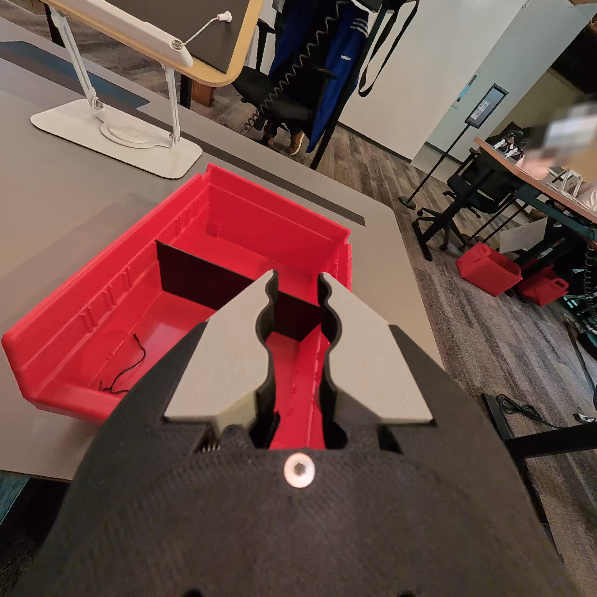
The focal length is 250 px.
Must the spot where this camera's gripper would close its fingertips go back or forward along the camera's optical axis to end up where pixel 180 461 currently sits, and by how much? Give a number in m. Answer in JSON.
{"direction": "back", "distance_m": 0.098}

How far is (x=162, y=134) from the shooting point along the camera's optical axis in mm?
514

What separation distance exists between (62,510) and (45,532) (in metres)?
0.40

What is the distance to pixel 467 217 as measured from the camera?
3.79m

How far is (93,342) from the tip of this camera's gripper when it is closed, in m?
0.18

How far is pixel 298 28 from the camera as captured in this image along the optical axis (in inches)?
64.61

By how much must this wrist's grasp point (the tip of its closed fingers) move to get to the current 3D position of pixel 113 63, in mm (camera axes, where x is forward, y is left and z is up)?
(2064, 1636, 2064)

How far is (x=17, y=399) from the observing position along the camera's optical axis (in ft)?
0.65

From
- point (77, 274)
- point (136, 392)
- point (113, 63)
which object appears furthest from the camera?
point (113, 63)

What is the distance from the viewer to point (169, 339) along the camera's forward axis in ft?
0.88

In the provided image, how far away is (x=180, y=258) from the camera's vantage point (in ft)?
0.84

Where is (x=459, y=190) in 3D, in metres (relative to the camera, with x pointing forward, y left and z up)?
(2.361, -1.517, 1.021)

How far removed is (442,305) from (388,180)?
2.19 meters

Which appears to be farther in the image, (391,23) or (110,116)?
(391,23)

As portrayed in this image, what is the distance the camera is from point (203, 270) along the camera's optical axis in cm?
26.6

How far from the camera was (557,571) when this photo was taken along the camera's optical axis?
0.136 feet

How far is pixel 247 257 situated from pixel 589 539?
6.571ft

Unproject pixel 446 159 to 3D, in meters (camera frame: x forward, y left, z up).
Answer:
(4.961, -2.941, 2.756)

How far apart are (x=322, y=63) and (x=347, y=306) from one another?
2.20 m

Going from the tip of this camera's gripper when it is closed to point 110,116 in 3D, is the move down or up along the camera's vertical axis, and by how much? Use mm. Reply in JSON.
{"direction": "up", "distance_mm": 330}

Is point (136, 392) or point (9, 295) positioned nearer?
point (136, 392)

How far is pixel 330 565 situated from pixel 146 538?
0.03 metres

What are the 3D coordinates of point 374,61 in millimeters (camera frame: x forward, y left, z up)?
(2780, -840, 2635)

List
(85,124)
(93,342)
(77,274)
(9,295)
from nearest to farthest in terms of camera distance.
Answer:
(77,274), (93,342), (9,295), (85,124)

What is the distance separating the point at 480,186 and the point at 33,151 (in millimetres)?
2626

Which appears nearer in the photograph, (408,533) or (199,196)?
(408,533)

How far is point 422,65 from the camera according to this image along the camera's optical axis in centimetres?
345.6
